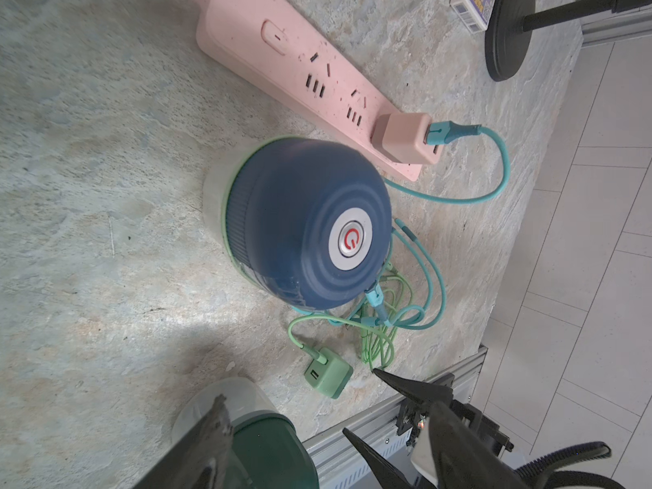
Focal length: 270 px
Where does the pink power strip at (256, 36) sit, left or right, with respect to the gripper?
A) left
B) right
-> A) left
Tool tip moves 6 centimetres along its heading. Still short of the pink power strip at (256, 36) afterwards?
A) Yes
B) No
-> A) Yes
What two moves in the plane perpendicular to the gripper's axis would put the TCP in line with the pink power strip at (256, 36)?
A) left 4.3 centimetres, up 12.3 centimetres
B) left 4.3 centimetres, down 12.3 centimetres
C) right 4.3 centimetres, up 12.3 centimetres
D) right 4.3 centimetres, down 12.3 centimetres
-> A) left 4.3 centimetres, up 12.3 centimetres
